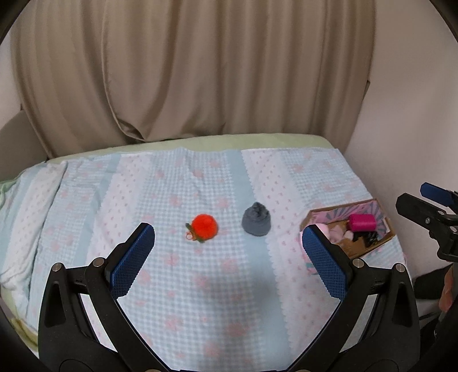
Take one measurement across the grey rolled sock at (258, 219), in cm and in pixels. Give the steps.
Actual size: about 9.2 cm
Edges: (243, 213), (271, 225)
Apparent size = sqrt((271 - 243)^2 + (225 - 213)^2) = 30 px
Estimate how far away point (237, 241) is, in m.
0.51
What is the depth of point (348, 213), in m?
0.47
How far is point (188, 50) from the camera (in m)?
0.60
